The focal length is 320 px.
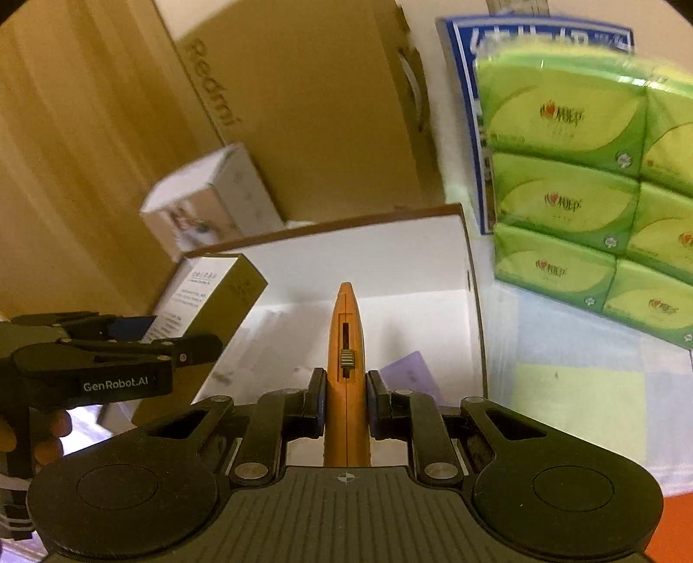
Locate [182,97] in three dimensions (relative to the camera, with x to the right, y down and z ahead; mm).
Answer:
(-283, -349, 428)

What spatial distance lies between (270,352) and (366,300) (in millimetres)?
131

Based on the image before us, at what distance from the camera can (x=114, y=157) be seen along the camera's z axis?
360mm

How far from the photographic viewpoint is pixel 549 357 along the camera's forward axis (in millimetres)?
265

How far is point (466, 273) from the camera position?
331 millimetres

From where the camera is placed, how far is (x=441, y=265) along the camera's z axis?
329 millimetres

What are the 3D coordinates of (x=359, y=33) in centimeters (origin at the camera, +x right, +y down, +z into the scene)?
(1.5, -27.5, 25.2)

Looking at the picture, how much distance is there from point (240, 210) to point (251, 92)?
0.17m

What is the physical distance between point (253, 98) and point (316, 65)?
0.387 feet

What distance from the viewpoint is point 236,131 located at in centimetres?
43.2

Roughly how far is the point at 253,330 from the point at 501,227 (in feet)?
1.05

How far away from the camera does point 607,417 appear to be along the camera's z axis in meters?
0.20

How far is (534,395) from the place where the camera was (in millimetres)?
249

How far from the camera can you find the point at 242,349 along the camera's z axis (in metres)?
0.40

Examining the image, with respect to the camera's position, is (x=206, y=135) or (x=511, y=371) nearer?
(x=511, y=371)

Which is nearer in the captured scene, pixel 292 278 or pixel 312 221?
pixel 292 278

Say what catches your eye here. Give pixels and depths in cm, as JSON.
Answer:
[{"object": "green tissue multipack", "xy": [575, 195], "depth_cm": 20.4}, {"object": "orange utility knife", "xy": [345, 347], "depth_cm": 13.6}]

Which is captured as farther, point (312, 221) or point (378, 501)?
point (312, 221)
